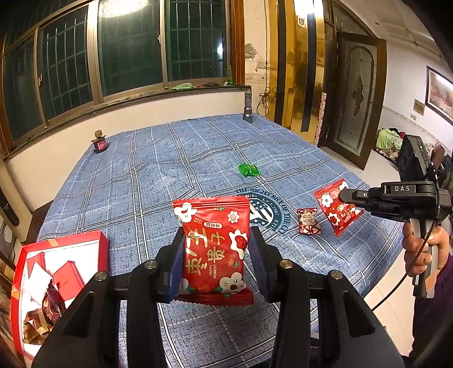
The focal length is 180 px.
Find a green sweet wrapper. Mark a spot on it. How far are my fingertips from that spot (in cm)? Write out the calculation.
Where the fingertips would meet: at (217, 230), depth ~ 13.1 cm
Green sweet wrapper: at (247, 170), depth ~ 42.5 cm
Ahead = object depth - fingertip depth = 42.5 - 13.1 = 29.4 cm
Right of the fingertips ~ 7.3 cm
Down from the fingertips ~ -7.1 cm
Distance = sqrt(ahead**2 + right**2 + down**2) = sqrt(29.4**2 + 7.3**2 + (-7.1)**2) = 31.1 cm
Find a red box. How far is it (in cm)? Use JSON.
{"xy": [87, 249], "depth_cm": 23.6}
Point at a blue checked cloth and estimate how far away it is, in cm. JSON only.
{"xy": [121, 190], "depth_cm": 39.4}
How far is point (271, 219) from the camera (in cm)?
31.9
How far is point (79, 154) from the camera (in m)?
1.19
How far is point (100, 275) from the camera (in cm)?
6.2
